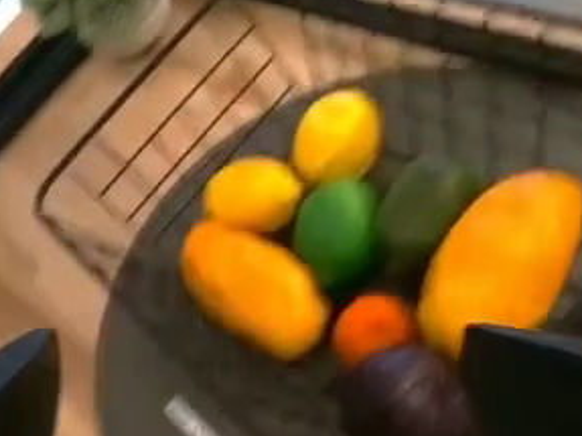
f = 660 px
the spot at <301, 270> ↔ the spot at <220, 278> distance (cm): 4.9
farther from lens, the spot at <368, 321> or the spot at <495, 96>: spot at <495, 96>
distance from camera to the spot at <301, 270> (cm): 39.0
camera-to-spot at <378, 305> distance (cm): 36.7
